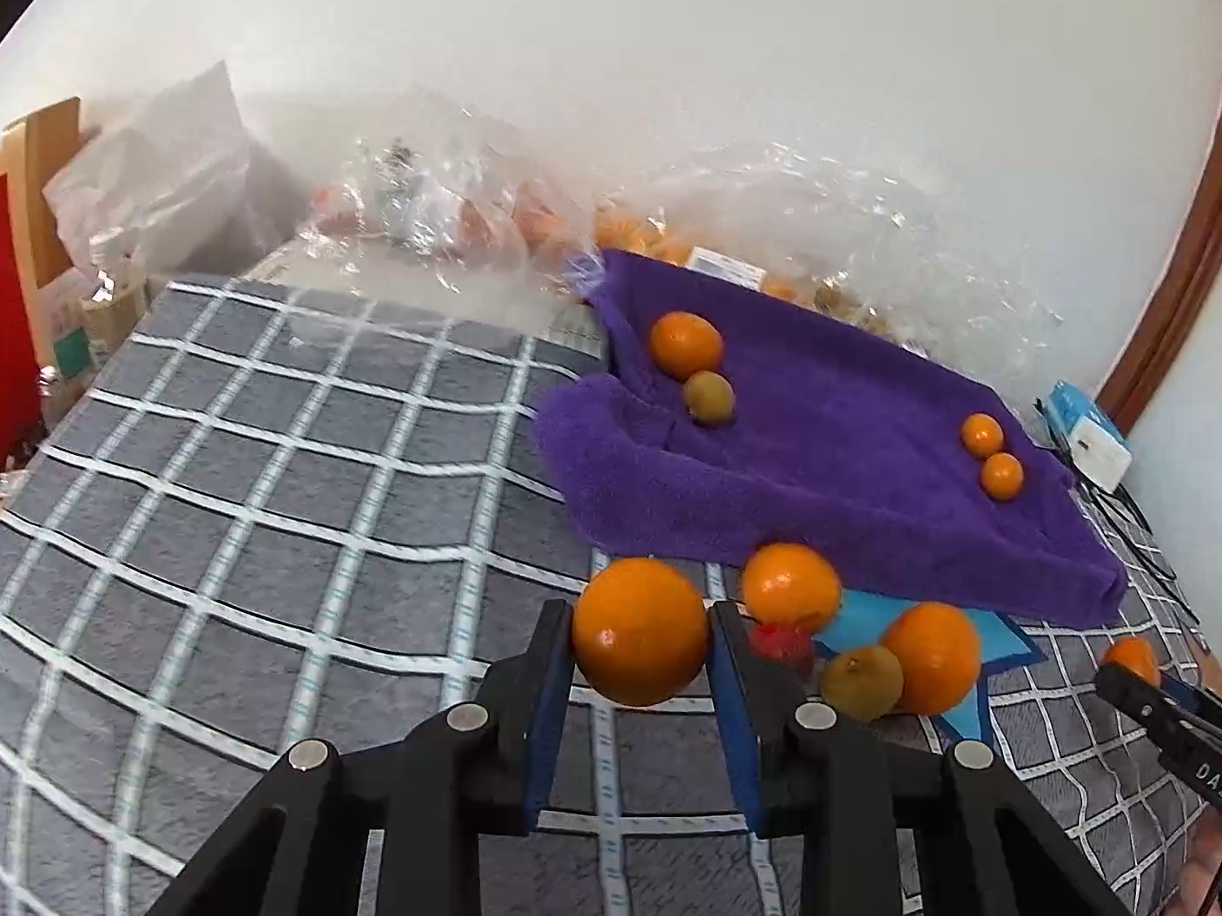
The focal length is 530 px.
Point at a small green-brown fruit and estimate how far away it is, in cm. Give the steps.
Position in the image: (708, 398)
Edges: (700, 372), (718, 425)
Size in pixels = sqrt((718 - 700)^2 + (425 - 372)^2) = 56 px
True size: about 2.6 cm
Depth = focal length * true size / size in pixels = 530 * 2.6 / 56 = 24.6 cm
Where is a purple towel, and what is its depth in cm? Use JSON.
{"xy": [822, 452], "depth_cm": 26.9}
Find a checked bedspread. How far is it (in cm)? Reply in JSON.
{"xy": [282, 504], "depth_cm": 15.4}
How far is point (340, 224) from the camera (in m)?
0.235
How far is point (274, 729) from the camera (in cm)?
10.2
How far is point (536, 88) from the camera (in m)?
0.367
